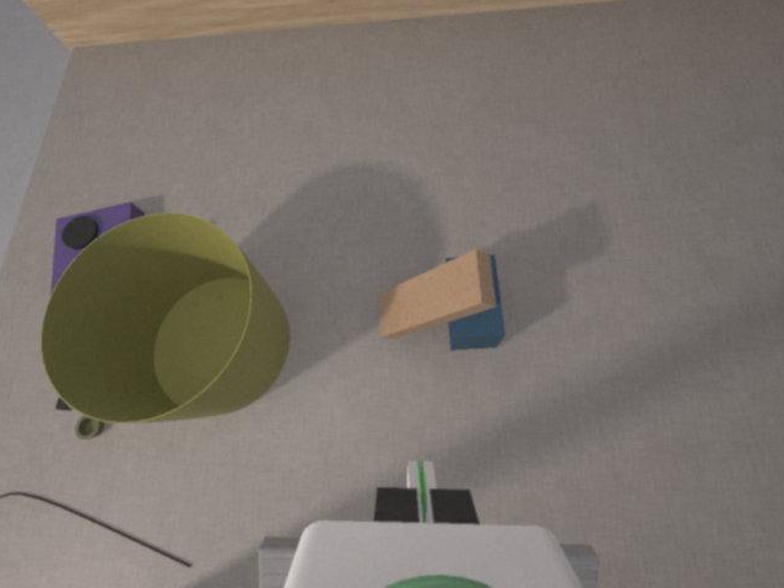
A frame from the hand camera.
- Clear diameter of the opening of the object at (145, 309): 9.0 in
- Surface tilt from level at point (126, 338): 84°
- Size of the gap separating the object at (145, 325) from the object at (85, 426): 3.3 in
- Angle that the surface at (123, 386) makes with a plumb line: 6°
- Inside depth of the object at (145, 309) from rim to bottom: 6.5 in
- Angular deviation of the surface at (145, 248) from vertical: 5°
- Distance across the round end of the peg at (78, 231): 2.1 in
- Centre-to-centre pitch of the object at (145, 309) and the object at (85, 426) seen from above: 8.0 in
